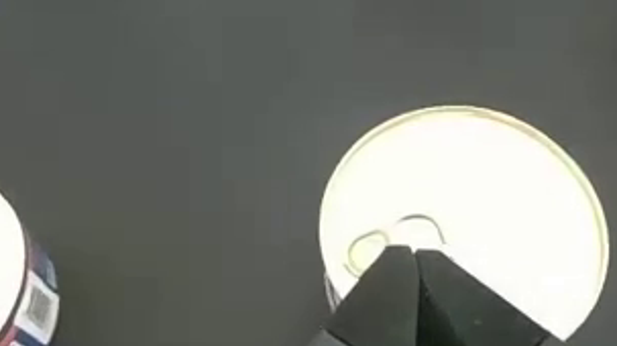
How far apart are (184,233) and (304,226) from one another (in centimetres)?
5.0

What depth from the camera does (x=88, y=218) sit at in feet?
0.941

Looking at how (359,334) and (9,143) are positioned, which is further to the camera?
(9,143)

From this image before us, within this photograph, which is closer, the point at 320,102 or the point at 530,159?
the point at 530,159

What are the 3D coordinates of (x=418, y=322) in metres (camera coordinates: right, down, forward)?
(0.014, 0.019, 0.083)

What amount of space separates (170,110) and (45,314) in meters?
0.106

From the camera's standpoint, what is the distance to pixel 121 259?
0.277 metres

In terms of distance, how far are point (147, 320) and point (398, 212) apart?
0.388 feet

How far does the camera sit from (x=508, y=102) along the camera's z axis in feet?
1.000

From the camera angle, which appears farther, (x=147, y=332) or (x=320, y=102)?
(x=320, y=102)

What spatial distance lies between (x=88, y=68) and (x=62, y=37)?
26 millimetres

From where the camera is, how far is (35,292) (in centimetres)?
24.2

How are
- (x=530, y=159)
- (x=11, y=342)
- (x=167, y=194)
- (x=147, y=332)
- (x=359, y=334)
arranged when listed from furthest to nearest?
(x=167, y=194) > (x=147, y=332) > (x=11, y=342) > (x=530, y=159) > (x=359, y=334)

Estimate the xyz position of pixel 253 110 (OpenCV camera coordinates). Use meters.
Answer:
(-0.025, -0.029, 0.309)

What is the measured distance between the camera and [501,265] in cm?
19.2

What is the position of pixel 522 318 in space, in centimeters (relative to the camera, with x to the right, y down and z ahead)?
(2.6, 1.7, 7.8)

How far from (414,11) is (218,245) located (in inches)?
6.14

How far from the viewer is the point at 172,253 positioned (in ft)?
0.908

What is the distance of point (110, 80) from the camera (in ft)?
1.055

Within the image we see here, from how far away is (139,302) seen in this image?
0.878 ft

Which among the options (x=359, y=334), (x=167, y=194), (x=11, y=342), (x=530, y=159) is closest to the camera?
(x=359, y=334)

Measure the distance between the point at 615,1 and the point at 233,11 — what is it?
19.9 cm

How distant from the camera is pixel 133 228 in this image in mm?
283
